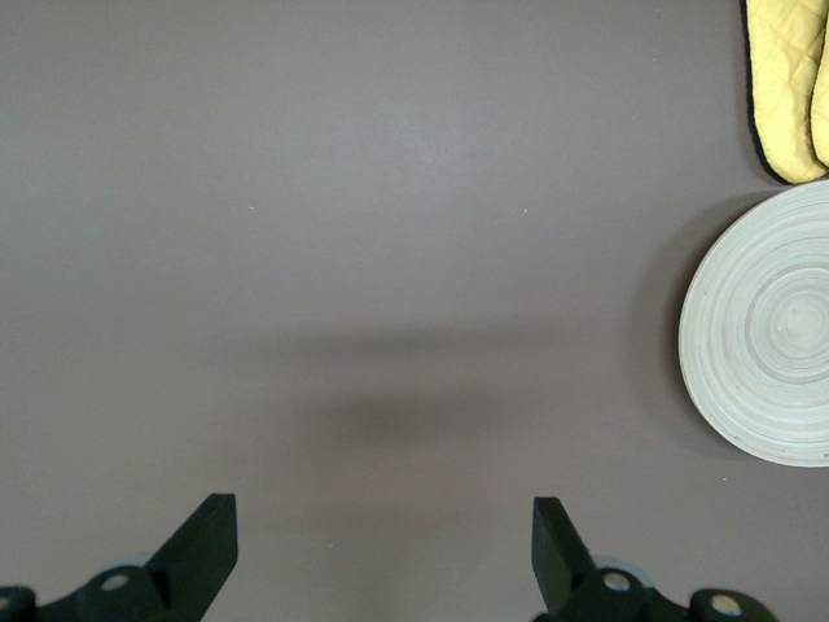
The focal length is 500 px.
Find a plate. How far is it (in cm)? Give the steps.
Location: (755, 310)
Endpoints: (753, 209), (753, 454)
Size in the image = 454 - 209 = 245 px
Physical size ≈ 25.9 cm
Distance from the camera = focal length × physical size / size in the image = 500 × 25.9 / 245 = 52.9 cm
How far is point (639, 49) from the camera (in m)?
0.492
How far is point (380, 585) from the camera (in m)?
0.586
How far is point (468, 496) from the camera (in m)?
0.569
